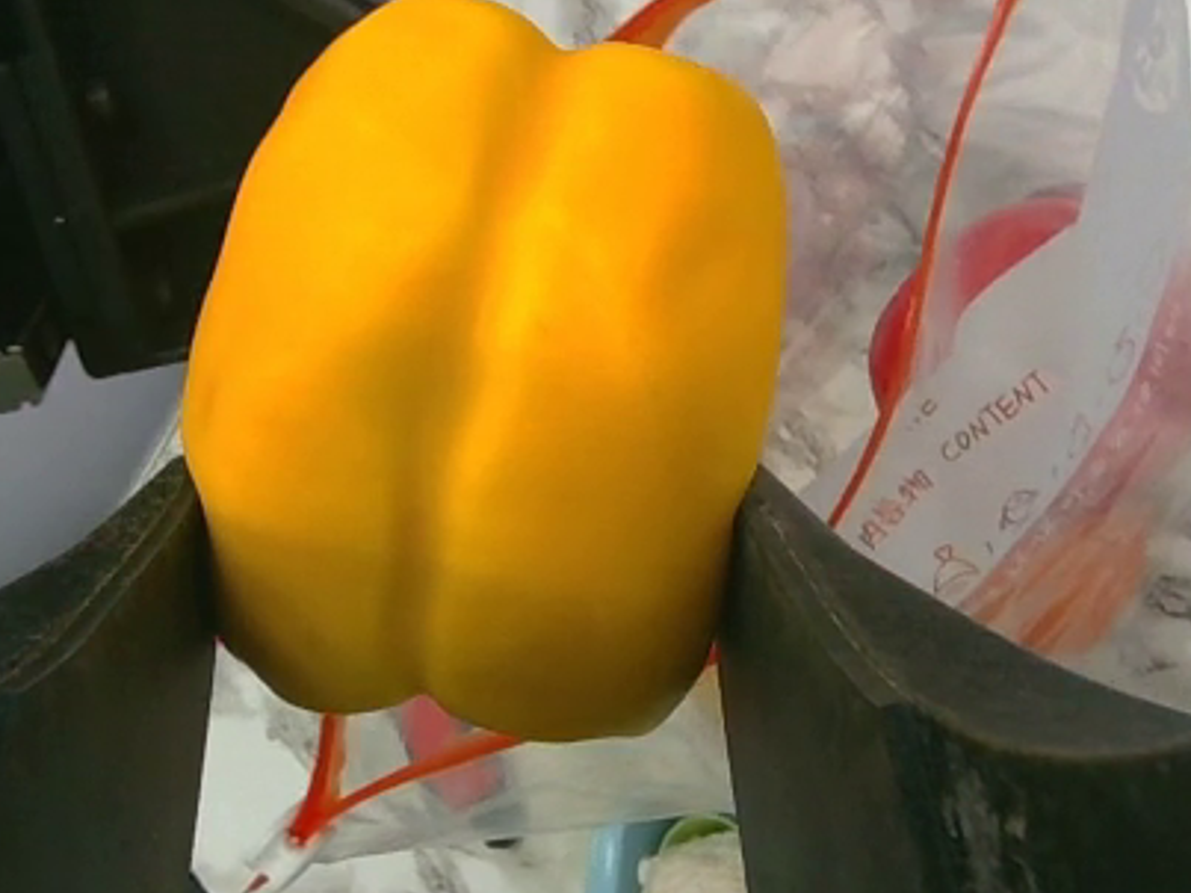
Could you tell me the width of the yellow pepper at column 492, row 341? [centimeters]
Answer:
about 5.9 centimetres
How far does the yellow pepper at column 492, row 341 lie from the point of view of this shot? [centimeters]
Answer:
about 11.4 centimetres
